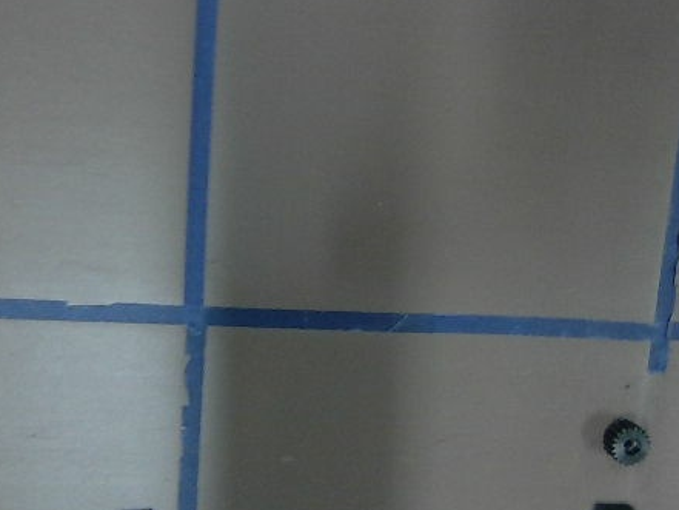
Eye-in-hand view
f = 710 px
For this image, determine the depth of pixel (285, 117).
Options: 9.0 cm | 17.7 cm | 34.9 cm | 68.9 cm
34.9 cm

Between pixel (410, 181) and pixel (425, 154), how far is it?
1.5 cm

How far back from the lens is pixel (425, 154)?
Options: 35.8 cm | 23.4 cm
35.8 cm

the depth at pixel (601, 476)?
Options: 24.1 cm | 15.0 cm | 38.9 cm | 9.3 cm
38.9 cm

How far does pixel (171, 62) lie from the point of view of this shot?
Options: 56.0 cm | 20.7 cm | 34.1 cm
34.1 cm

